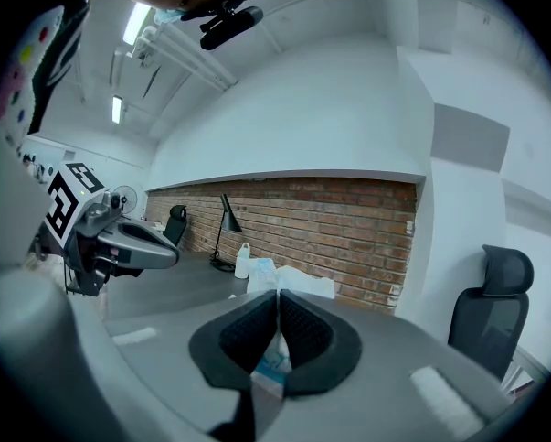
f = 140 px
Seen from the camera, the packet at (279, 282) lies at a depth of 116 mm.
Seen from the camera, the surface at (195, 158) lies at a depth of 1468 mm.
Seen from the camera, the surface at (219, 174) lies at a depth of 1110 mm.
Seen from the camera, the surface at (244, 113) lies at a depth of 1082 mm.
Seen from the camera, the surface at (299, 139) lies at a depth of 750 mm.
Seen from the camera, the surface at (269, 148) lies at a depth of 860 mm.
